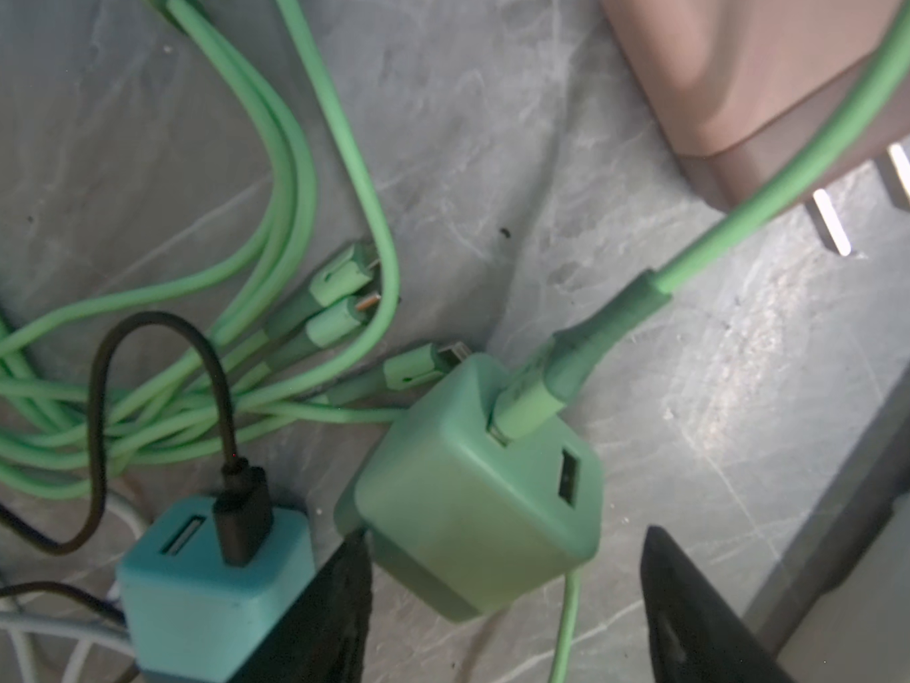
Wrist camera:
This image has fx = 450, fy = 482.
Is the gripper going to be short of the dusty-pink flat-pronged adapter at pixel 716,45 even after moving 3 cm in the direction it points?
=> no
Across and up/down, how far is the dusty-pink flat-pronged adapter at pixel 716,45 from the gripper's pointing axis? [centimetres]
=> right 3.1 cm, up 8.9 cm
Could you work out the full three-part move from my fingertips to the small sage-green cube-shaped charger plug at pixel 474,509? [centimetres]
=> left 0.6 cm, up 1.9 cm, back 0.4 cm
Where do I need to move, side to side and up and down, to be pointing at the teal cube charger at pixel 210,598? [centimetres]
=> left 7.0 cm, down 2.0 cm
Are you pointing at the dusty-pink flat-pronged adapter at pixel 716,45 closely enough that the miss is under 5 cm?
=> no
